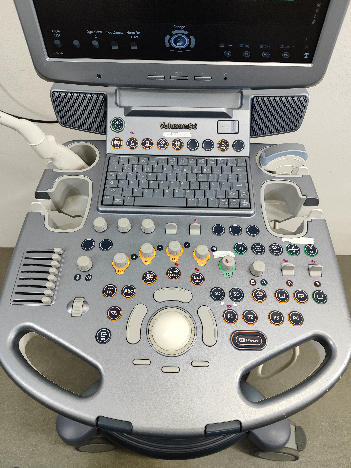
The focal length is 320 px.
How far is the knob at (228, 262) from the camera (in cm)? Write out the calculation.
Endpoints: (227, 255), (227, 271)
Physical span ≈ 2.2 cm
Apparent span = 271 − 255 = 16 px
Distance from the camera = focal length × physical span / apparent span = 320 × 2.2 / 16 = 44.0 cm
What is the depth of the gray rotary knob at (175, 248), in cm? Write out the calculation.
Endpoints: (174, 240), (174, 255)
Physical span ≈ 2.3 cm
Apparent span = 255 − 240 = 15 px
Distance from the camera = focal length × physical span / apparent span = 320 × 2.3 / 15 = 49.1 cm
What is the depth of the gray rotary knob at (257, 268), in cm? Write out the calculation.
Endpoints: (257, 260), (257, 276)
Physical span ≈ 2.4 cm
Apparent span = 276 − 260 = 16 px
Distance from the camera = focal length × physical span / apparent span = 320 × 2.4 / 16 = 48.0 cm
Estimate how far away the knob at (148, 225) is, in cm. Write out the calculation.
Endpoints: (148, 218), (148, 233)
Physical span ≈ 2.4 cm
Apparent span = 233 − 218 = 15 px
Distance from the camera = focal length × physical span / apparent span = 320 × 2.4 / 15 = 51.2 cm
